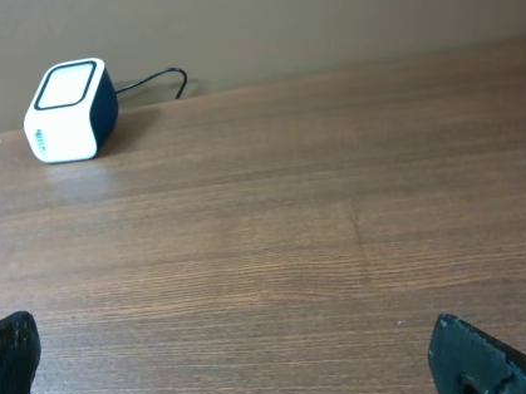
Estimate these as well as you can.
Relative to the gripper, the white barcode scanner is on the left.
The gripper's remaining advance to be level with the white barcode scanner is 393 mm.
